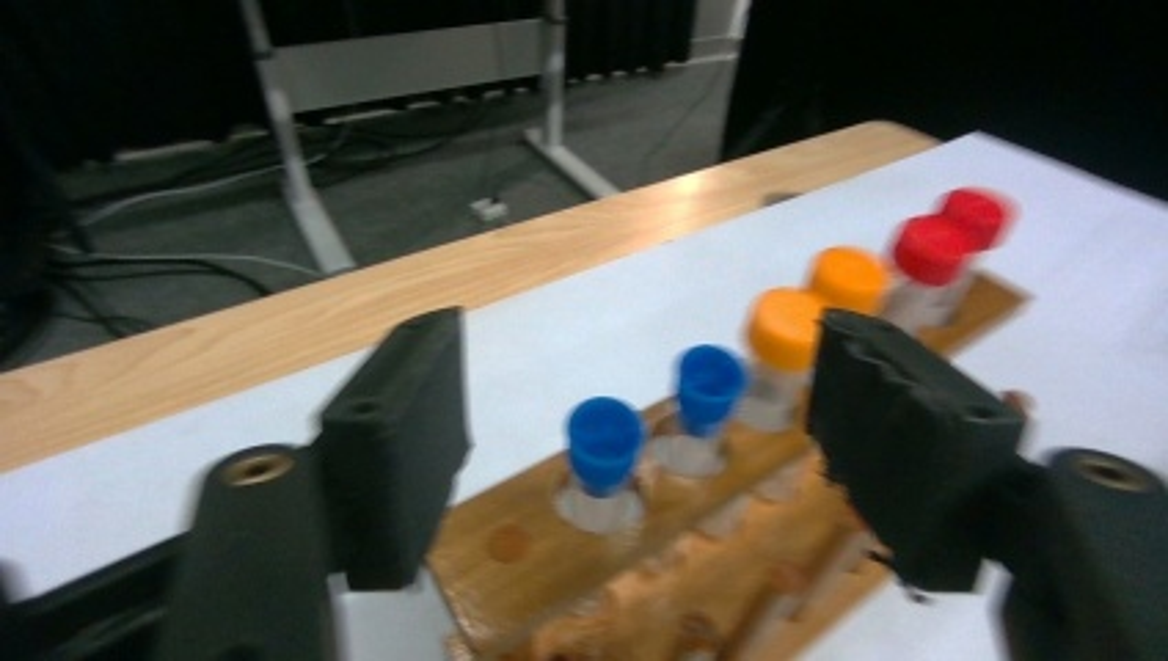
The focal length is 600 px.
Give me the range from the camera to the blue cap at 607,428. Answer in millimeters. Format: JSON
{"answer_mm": 127}

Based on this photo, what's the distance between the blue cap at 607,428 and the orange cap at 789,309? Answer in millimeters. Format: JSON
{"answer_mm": 58}

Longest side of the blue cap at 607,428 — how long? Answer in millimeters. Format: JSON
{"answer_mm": 21}

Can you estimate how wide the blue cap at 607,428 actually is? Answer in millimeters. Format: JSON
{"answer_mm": 15}

